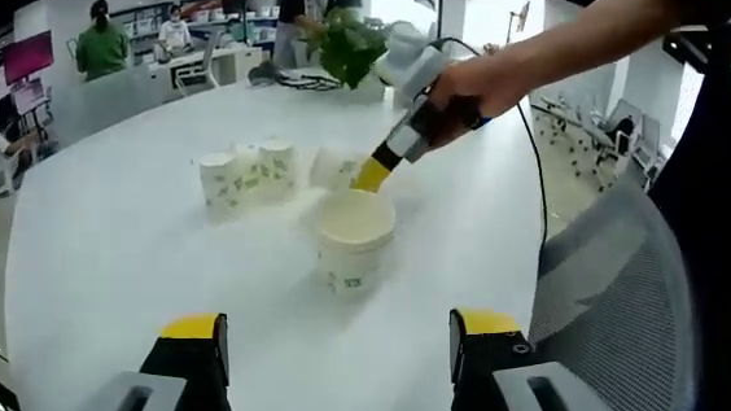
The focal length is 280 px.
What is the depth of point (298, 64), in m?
1.521
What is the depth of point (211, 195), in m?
0.347
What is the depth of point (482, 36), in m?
4.146
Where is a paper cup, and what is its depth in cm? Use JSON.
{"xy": [355, 219], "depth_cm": 24.6}
